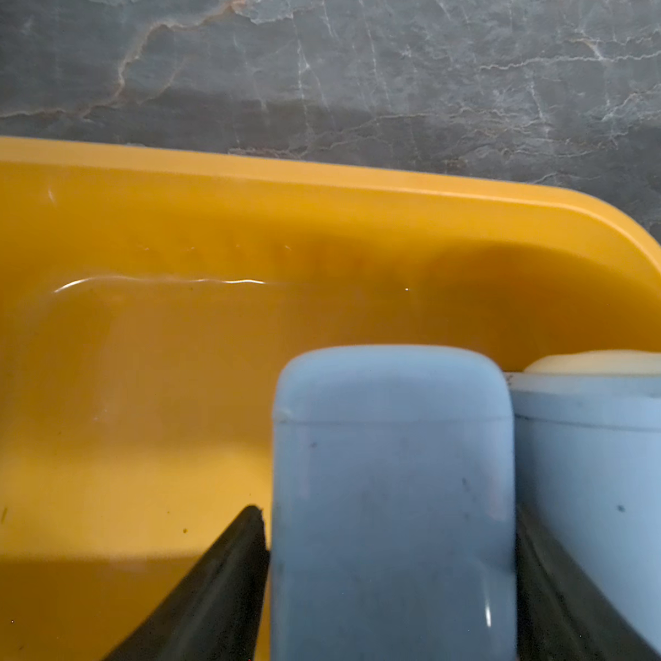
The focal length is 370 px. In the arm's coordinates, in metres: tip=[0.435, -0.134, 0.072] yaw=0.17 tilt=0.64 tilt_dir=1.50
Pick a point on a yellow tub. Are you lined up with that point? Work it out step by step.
Yellow tub: pixel (85, 294)
Where the gripper would land, going straight down: (378, 529)
Error right in the picture ≈ -0.103 m
Error up in the picture ≈ 0.065 m
Picture right, in the arm's axes = (cos(yaw), sin(yaw)) = (cos(0.17), sin(0.17)) = (0.986, 0.169)
Picture up, in the arm's axes = (-sin(yaw), cos(yaw)) = (-0.169, 0.986)
Move = error right · picture right + error up · picture up = -0.103 · (0.986, 0.169) + 0.065 · (-0.169, 0.986) = (-0.113, 0.047) m
Target = tip + move = (0.435, -0.134) + (-0.113, 0.047) = (0.322, -0.087) m
Distance to move = √((-0.113)² + 0.047²) = 0.122 m
Lined up (within 0.02 m)? 0.122 ≥ 0.02, so no
